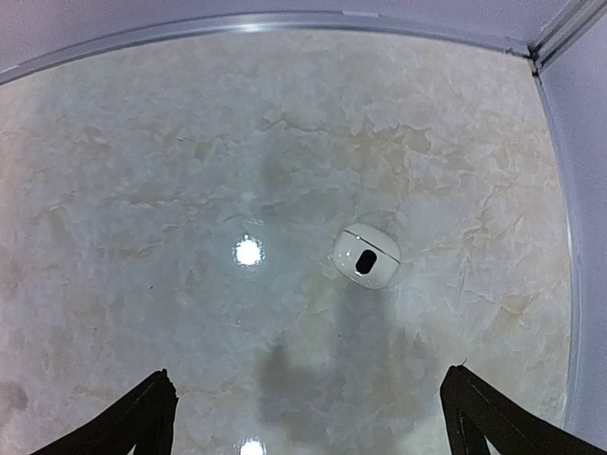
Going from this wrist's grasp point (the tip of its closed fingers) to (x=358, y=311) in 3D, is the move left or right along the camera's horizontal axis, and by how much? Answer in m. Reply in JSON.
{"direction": "right", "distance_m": 0.044}

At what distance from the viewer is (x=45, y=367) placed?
0.791ft

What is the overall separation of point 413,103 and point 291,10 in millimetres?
177

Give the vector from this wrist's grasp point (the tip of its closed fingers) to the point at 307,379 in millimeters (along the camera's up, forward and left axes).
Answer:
(-76, 158, -1)

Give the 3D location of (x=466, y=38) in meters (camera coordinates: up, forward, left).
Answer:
(0.232, 0.318, -0.199)

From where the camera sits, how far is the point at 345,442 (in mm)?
242

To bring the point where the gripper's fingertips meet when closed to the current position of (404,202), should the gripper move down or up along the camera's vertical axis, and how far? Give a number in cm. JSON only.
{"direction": "up", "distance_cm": 7.4}

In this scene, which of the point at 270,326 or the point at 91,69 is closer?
the point at 270,326

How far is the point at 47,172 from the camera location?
274mm

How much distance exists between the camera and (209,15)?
0.31 m

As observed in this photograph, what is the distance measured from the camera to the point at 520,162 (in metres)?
0.29

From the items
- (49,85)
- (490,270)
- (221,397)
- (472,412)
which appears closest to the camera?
(472,412)

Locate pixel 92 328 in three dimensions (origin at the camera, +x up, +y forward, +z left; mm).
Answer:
(-97, 251, 202)

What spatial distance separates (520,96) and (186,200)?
15.12 inches

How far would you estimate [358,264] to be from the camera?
245 mm

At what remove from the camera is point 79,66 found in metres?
0.29

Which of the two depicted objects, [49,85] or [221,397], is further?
[49,85]

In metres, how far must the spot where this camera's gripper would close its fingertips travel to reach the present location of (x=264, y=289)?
0.17

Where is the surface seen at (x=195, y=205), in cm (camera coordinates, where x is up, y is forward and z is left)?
(1.8, 27.2, 9.5)

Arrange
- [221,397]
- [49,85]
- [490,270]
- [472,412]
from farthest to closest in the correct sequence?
1. [49,85]
2. [490,270]
3. [221,397]
4. [472,412]

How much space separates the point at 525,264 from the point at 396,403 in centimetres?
18.5

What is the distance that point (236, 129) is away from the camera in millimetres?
284

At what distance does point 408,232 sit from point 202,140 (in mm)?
203

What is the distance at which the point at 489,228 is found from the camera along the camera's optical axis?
0.906 ft

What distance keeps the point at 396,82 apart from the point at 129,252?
30.6cm

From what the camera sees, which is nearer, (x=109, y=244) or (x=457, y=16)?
(x=109, y=244)

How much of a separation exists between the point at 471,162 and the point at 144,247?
0.32m
